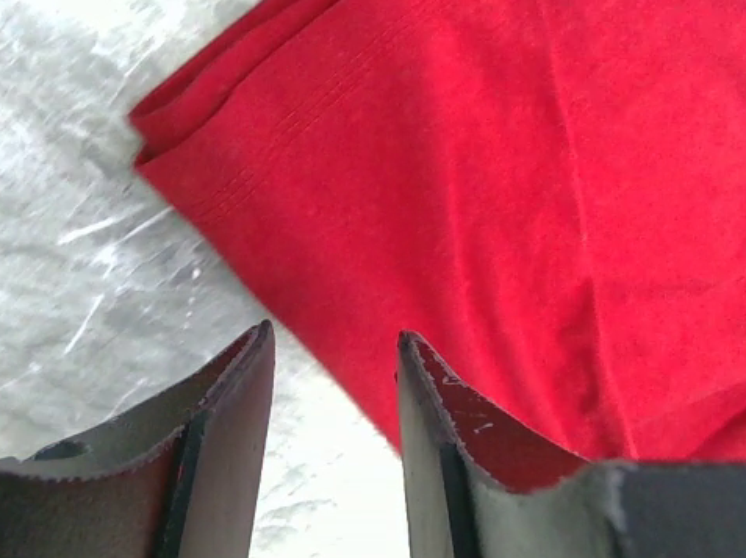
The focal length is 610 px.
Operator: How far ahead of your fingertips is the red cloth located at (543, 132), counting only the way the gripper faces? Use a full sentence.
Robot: In the gripper's forward direction, the gap from the tips to the red cloth located at (543, 132) measures 4.3 in.
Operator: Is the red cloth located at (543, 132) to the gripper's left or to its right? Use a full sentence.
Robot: With respect to the fingers, the red cloth located at (543, 132) is located on the right.
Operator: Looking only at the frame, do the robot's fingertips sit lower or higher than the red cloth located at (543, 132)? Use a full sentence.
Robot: The robot's fingertips are lower in the frame.
